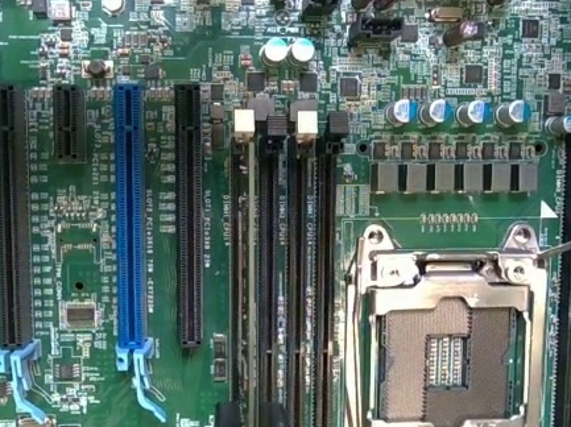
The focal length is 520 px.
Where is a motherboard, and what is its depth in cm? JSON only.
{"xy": [110, 203], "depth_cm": 18.6}
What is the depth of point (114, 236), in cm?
18.7
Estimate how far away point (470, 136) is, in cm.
19.0
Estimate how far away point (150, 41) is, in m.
0.18
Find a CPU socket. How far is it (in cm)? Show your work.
Location: (446, 323)
Edge pixels: (344, 353), (543, 356)
Span in the image = sqrt((543 - 344)**2 + (356 - 353)**2) = 199 px
Physical span ~ 7.8 cm
Depth = focal length * physical span / span in the image = 520 * 7.8 / 199 = 20.4 cm
